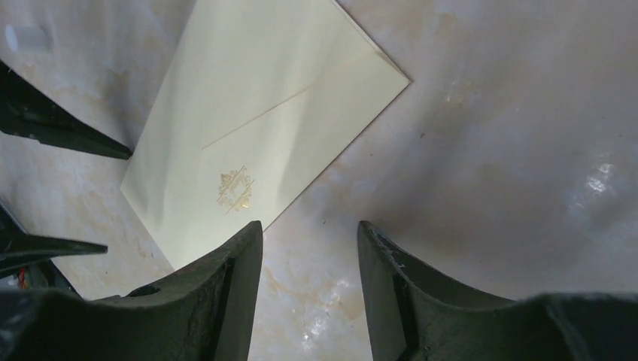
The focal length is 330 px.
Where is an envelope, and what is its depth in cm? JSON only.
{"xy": [282, 80], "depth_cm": 15.3}
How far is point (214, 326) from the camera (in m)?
0.077
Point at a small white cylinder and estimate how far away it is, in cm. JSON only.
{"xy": [27, 39], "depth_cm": 25.5}
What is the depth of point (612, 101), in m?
0.094
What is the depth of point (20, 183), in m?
0.401
